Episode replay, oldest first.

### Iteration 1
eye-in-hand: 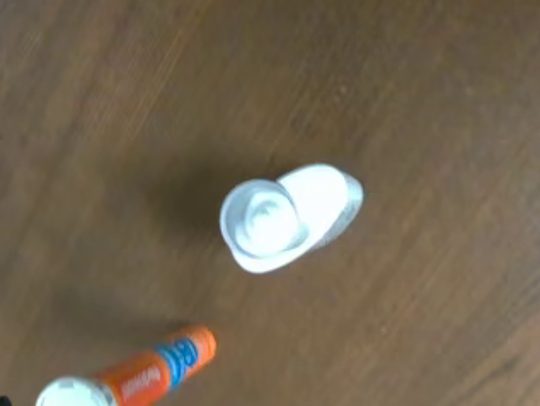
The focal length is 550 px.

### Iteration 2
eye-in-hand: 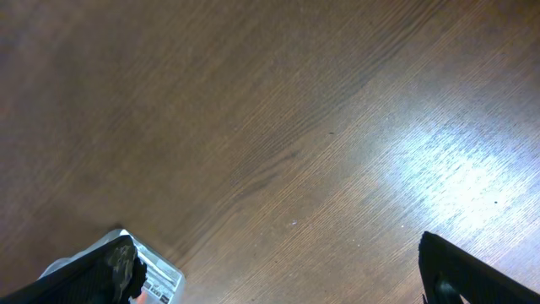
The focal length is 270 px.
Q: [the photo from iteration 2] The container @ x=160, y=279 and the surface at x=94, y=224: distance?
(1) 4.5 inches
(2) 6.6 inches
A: 1
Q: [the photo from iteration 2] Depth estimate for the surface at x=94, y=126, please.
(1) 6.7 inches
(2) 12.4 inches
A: 2
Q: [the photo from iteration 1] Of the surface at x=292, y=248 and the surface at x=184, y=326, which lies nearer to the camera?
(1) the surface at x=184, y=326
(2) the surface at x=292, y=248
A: 2
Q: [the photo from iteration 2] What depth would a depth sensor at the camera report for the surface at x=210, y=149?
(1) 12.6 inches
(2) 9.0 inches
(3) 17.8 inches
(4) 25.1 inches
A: 1
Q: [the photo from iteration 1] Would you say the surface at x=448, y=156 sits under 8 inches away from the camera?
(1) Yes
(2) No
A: 2
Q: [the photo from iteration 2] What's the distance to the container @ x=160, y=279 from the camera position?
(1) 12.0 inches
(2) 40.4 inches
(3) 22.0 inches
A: 1
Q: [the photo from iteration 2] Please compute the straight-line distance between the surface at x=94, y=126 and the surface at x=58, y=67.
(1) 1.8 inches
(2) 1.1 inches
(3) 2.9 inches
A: 3
